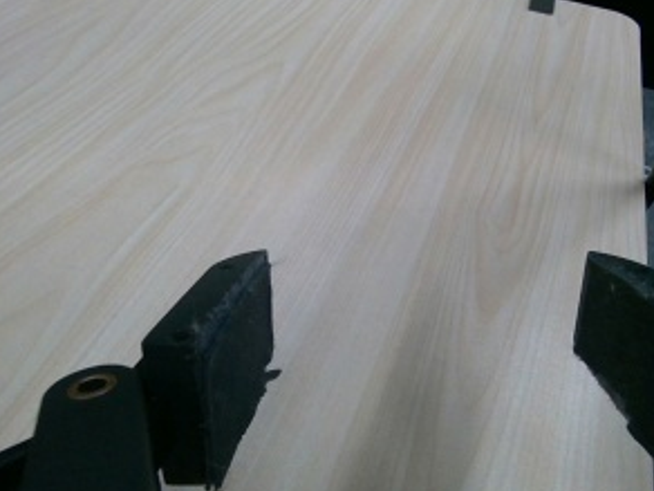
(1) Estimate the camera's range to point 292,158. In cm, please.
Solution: 26.7 centimeters, roughly.
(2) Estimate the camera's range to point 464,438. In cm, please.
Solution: 16.8 centimeters, roughly.
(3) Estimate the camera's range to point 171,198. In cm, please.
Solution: 24.6 centimeters, roughly.
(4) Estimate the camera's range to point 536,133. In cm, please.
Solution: 28.6 centimeters, roughly.
